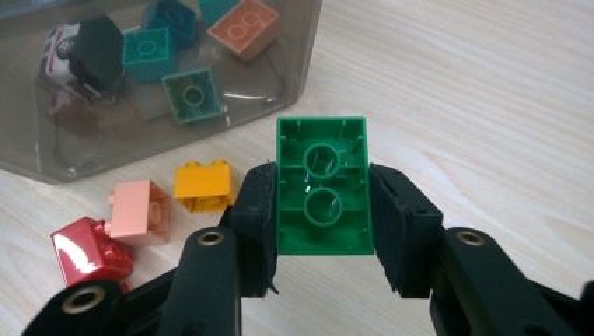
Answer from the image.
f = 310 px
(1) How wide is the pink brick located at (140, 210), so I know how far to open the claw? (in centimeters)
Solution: 3.3 centimeters
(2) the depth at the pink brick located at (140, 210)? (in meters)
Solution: 0.165 meters
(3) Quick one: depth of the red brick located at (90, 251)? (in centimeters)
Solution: 15.6 centimeters
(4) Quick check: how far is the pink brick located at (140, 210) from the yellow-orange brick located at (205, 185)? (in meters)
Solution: 0.037 meters
